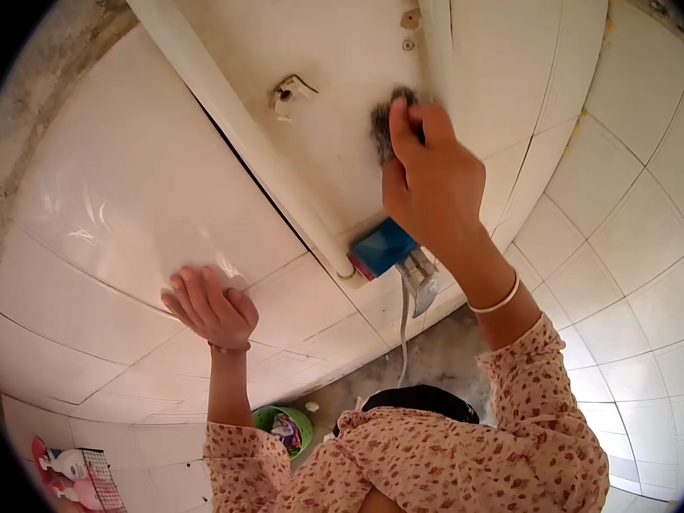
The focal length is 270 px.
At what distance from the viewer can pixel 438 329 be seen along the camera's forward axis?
1.353 metres

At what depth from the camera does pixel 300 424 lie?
1.115m

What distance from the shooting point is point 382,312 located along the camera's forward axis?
665 millimetres

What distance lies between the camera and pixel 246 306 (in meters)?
0.317

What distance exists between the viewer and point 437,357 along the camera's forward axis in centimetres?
128.7

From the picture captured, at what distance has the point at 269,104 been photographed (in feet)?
0.511

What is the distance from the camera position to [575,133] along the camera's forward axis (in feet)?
1.183

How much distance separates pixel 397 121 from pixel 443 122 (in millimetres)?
39

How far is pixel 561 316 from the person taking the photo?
674 millimetres

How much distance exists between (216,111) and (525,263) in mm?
1016

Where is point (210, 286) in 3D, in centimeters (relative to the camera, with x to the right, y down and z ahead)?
(-14.4, 3.2, 26.0)

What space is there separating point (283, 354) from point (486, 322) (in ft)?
1.592

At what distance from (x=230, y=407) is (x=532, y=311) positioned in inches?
16.24

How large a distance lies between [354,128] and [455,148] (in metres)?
0.087

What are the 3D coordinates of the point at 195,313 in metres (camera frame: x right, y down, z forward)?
(-0.171, 0.066, 0.268)

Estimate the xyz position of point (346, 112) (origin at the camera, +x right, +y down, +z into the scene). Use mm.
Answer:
(2, -116, 190)

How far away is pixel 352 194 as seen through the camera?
27.5cm
